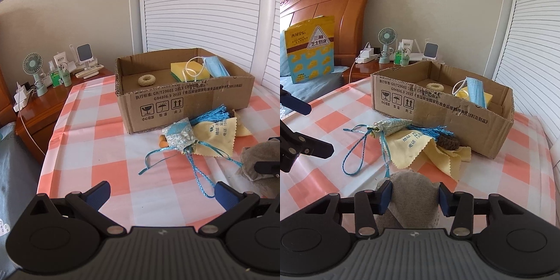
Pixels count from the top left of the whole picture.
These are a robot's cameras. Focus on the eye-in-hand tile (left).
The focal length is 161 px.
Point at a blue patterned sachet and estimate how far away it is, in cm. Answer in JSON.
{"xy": [180, 136], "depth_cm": 21.8}
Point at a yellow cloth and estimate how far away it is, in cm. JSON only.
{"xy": [216, 138], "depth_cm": 22.3}
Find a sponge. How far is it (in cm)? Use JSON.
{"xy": [189, 69], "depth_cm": 31.8}
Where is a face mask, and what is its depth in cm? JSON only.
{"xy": [216, 67], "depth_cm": 25.3}
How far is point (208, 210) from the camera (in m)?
0.173
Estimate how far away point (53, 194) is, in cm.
18.6
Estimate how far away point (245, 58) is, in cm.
46.0
